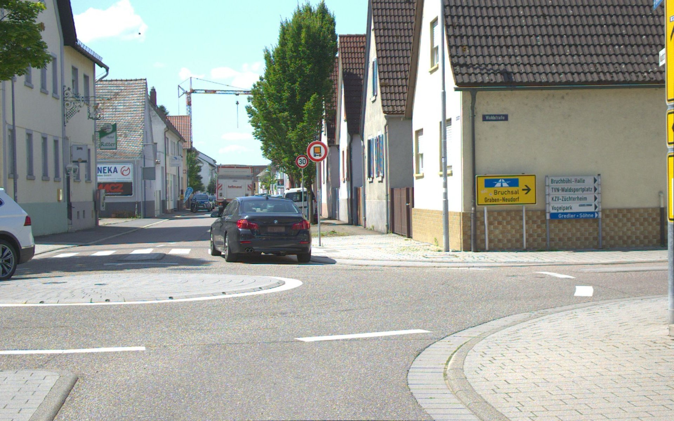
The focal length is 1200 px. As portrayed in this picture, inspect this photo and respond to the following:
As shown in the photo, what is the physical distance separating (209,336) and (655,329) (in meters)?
4.50

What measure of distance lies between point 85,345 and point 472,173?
681 inches

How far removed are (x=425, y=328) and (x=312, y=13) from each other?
1711 inches

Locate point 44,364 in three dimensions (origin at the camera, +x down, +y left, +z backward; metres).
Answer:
(1.36, 2.50, -10.37)

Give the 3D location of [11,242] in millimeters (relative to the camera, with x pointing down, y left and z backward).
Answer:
(605, 5398, -20084)

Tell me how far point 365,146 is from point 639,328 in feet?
139

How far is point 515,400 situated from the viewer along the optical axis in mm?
8480

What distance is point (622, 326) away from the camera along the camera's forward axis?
1249 centimetres

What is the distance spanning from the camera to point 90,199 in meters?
54.2

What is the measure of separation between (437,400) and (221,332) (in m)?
4.22

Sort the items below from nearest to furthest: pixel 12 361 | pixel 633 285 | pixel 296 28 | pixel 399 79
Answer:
pixel 12 361 < pixel 633 285 < pixel 399 79 < pixel 296 28

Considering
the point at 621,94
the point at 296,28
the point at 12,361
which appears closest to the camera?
the point at 12,361

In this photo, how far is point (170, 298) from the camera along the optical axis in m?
15.8

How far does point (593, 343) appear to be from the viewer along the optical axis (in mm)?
11207

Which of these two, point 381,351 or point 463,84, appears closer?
point 381,351

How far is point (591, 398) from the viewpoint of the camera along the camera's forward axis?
335 inches

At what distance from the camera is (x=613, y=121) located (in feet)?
91.3

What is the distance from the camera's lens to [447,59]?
3211 cm

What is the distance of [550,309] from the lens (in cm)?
1471

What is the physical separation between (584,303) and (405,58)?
28.1 metres

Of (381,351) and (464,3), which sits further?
(464,3)

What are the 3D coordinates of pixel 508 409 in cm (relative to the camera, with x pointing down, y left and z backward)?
(139, -119, -826)

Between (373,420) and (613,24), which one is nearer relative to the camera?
(373,420)
